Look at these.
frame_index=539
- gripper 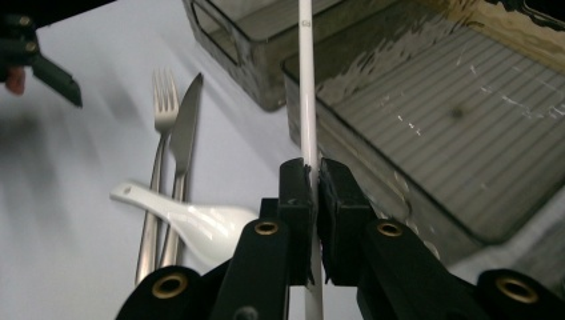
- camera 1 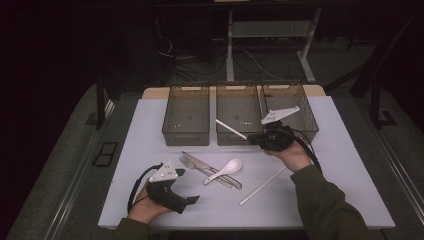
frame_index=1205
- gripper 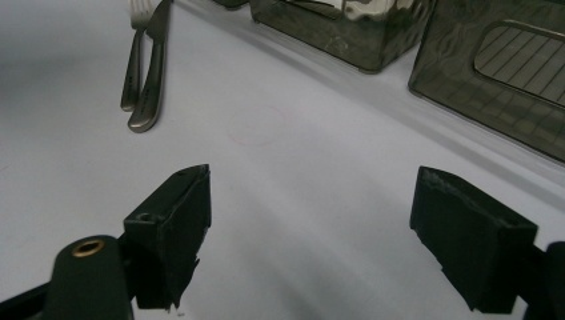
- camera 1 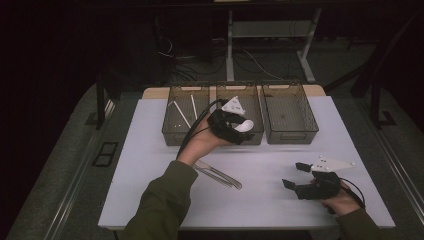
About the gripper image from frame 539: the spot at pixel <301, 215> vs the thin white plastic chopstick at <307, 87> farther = The thin white plastic chopstick at <307, 87>.
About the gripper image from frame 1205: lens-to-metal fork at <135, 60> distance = 25 centimeters.
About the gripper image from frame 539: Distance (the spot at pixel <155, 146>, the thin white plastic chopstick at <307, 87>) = 19 centimeters.
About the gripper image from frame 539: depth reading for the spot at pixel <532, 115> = 24 centimeters.
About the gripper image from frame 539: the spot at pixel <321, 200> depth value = 9 centimeters.
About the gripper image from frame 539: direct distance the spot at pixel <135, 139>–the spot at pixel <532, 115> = 35 centimeters.
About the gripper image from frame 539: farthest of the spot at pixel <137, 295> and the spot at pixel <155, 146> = The spot at pixel <155, 146>.
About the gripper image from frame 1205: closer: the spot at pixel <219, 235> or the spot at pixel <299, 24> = The spot at pixel <219, 235>.
